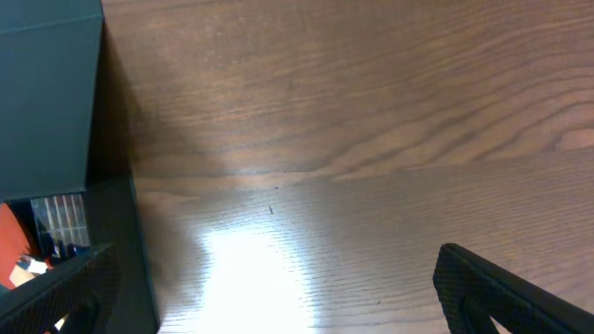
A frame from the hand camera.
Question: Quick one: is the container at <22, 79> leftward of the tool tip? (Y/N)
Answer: Y

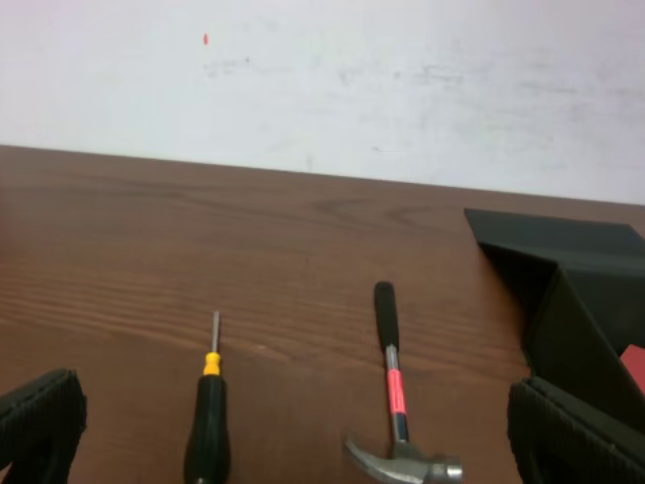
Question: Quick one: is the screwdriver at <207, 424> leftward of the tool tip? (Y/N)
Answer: Y

